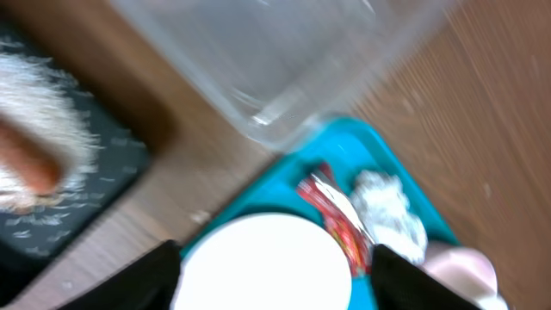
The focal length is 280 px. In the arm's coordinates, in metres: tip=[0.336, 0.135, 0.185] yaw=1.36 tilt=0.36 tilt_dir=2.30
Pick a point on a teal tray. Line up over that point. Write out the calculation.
Teal tray: at (349, 145)
Where the gripper would land: (233, 157)
Offset right in the image ≈ 0.122 m
Offset up in the image ≈ 0.011 m
Image right, in the arm's axes = (cos(yaw), sin(yaw)) = (cos(1.36), sin(1.36)) = (0.209, 0.978)
Image up, in the arm's axes = (-sin(yaw), cos(yaw)) = (-0.978, 0.209)
Move = offset right × image right + offset up × image up = 0.122 × (0.209, 0.978) + 0.011 × (-0.978, 0.209) = (0.015, 0.122) m
New position = tip + move = (0.336, 0.135) + (0.015, 0.122) = (0.351, 0.257) m
Distance to move = √(0.015² + 0.122²) = 0.123 m
Lined up before the move (within 0.02 m)? 0.123 ≥ 0.02, so no
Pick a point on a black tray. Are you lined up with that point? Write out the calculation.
Black tray: at (39, 232)
Where the gripper would land: (233, 157)
Offset right in the image ≈ -0.177 m
Offset up in the image ≈ -0.066 m
Image right, in the arm's axes = (cos(yaw), sin(yaw)) = (cos(1.36), sin(1.36)) = (0.209, 0.978)
Image up, in the arm's axes = (-sin(yaw), cos(yaw)) = (-0.978, 0.209)
Move = offset right × image right + offset up × image up = -0.177 × (0.209, 0.978) + (-0.066) × (-0.978, 0.209) = (0.028, -0.187) m
New position = tip + move = (0.336, 0.135) + (0.028, -0.187) = (0.364, -0.052) m
Distance to move = √(0.028² + (-0.187)²) = 0.189 m
Lined up (within 0.02 m)? 0.189 ≥ 0.02, so no
